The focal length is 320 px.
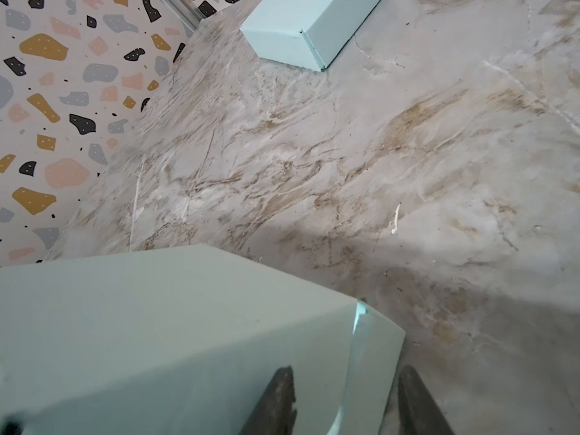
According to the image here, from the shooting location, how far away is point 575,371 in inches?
4.16

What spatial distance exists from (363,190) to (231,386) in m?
0.15

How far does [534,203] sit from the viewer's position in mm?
137

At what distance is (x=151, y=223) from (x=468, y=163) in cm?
35.2

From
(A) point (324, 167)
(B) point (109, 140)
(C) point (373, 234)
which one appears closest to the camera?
(C) point (373, 234)

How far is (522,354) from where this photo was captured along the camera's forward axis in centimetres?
11.9

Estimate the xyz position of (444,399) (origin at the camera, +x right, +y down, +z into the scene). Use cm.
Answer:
(6.7, 7.3, 13.2)

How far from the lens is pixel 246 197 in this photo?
302 millimetres

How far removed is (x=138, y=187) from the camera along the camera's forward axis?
48.7cm

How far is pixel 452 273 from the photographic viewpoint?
0.15m

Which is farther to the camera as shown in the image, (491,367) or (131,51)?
(131,51)

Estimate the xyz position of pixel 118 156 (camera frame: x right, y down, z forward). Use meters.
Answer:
(-0.293, -0.104, 0.623)

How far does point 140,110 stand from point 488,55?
2.347 ft

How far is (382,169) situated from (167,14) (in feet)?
2.44

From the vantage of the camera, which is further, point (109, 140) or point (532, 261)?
point (109, 140)

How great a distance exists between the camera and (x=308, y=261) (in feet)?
0.72

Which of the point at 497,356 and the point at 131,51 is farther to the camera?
the point at 131,51

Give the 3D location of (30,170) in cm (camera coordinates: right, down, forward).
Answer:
(-44.3, -8.0, 64.8)

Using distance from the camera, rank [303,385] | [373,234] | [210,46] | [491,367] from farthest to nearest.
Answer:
[210,46] → [373,234] → [491,367] → [303,385]

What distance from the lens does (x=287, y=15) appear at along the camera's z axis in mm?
324

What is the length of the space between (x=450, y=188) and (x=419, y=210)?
21mm

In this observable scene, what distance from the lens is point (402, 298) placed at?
0.16m

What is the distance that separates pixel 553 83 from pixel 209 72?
0.49 metres
